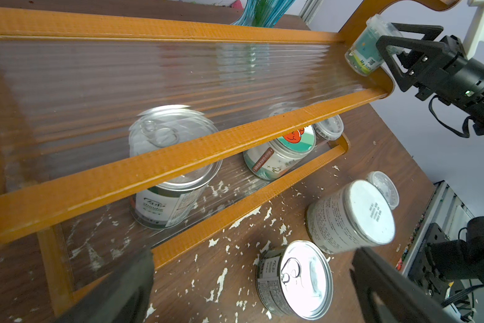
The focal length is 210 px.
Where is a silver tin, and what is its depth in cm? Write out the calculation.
Pixel: (295, 283)
Edge pixels: (255, 280), (332, 280)
Apparent size = 332 - 255 = 77 px
Real size ≈ 9.4 cm
Distance from the camera = focal length · real size / apparent size = 210 · 9.4 / 77 = 25.6 cm
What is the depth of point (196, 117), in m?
0.18
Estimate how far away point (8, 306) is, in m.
0.18
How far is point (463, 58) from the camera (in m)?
0.27
